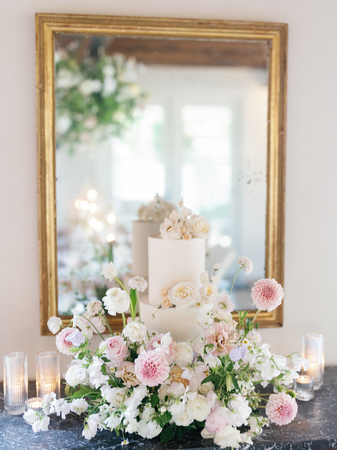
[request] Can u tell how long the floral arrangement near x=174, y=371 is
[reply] 65 cm.
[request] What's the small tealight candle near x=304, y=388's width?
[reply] 5 cm.
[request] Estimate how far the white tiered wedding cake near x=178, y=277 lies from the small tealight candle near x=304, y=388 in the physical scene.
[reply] 47 cm.
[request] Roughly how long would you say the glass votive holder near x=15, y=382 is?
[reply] 16 cm.
